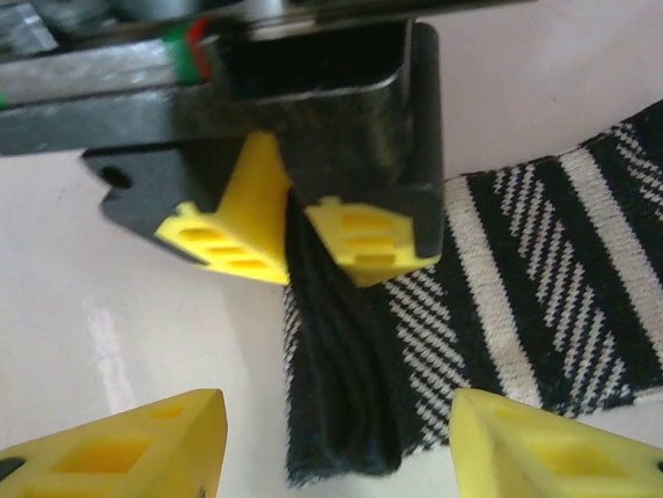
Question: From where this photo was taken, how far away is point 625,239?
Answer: 161 mm.

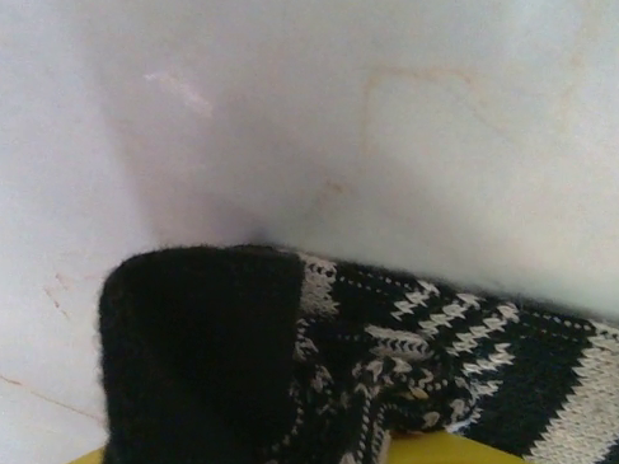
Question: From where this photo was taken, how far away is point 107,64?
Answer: 67 mm.

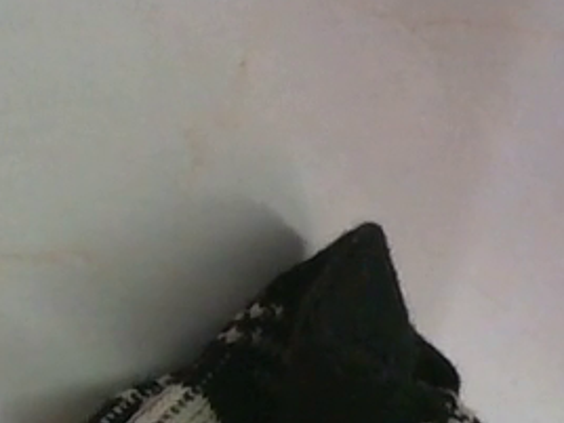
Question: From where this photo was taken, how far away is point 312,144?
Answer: 116 mm.

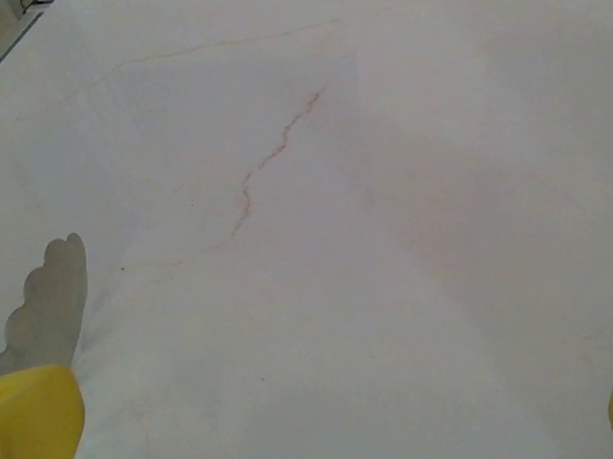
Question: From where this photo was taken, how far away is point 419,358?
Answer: 171 mm.

